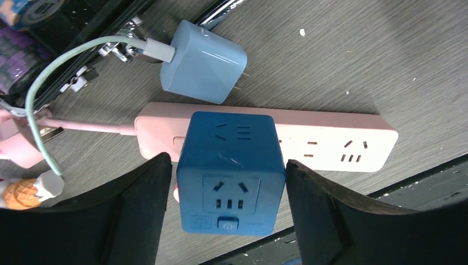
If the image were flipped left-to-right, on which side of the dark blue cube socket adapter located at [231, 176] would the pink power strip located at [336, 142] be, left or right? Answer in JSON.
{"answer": "left"}

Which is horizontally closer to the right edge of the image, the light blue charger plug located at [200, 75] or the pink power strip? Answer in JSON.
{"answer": "the pink power strip"}

